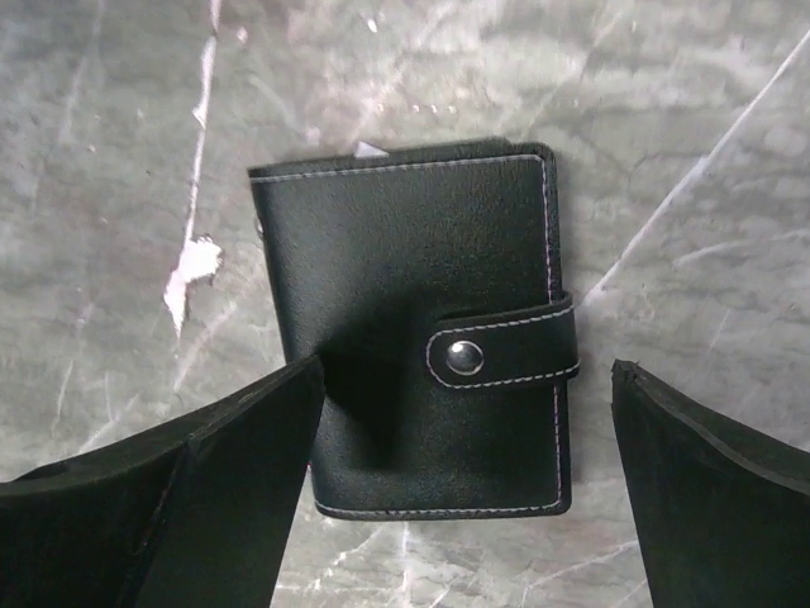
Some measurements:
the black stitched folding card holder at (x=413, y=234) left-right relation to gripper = left
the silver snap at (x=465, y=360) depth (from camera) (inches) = 5.6
